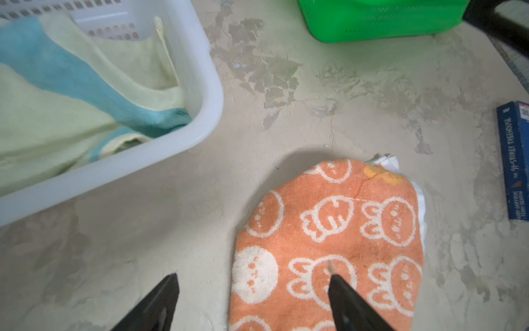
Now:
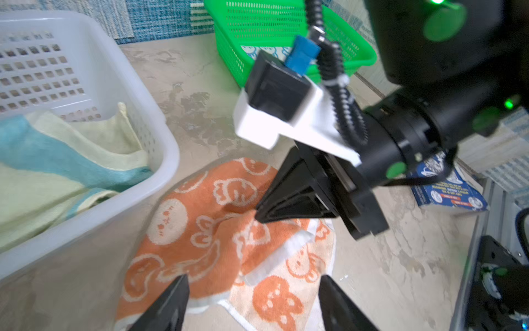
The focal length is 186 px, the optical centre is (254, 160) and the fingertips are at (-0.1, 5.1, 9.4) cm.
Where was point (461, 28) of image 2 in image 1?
out of view
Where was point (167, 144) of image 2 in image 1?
[209, 83]
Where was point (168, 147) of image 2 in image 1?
[209, 87]
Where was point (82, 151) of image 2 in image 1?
[106, 78]
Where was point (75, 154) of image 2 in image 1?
[100, 80]
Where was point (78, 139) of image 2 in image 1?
[100, 60]
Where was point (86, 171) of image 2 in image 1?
[114, 104]
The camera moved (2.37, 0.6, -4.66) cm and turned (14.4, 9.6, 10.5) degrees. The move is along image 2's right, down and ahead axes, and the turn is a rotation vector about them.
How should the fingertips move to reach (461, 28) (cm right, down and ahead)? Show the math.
In image 1: out of view, so can't triangulate
Depth by eye ≈ 9.6 cm
Right of the camera ≈ 10.8 cm
Down from the camera ≈ -6.3 cm
From the fingertips = (right, down, depth) - fingertips = (10.8, -6.3, 9.6) - (-0.1, 5.1, 9.4) = (10.9, -11.4, 0.2) cm
Would the fingertips close on that exact spot? no
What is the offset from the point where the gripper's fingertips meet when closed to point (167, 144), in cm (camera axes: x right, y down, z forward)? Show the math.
In image 1: (209, 83)
Lens distortion: small
With the camera's turn undone = (209, 83) rotated by (-14.4, -9.6, -10.5) degrees = (169, 143)
Parallax in x = 169 - 167 = 2 px, too small to triangulate
Depth by eye ≈ 17.8 cm
Right of the camera ≈ -8.2 cm
Down from the camera ≈ -1.4 cm
From the fingertips = (right, down, depth) - fingertips = (-8.2, -1.4, 17.8) - (-0.1, 5.1, 9.4) = (-8.1, -6.5, 8.4) cm
Would the fingertips close on that exact spot? no
